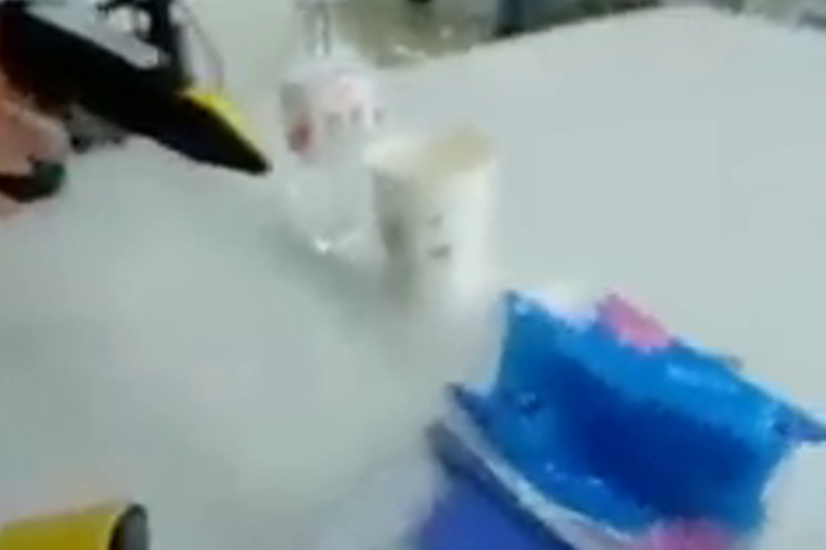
If the bottle at column 327, row 99 stays put and the mouse is nudged so they separate, which way is the mouse nudged, right or left, as the camera sees it? Answer: Left.
After spinning the image half a turn, is the mouse on the right-hand side? Answer: Yes.
Taking image rows numbered from the top, is the row of the mouse minus the row of the bottle at column 327, row 99 positive or negative? Answer: Positive.
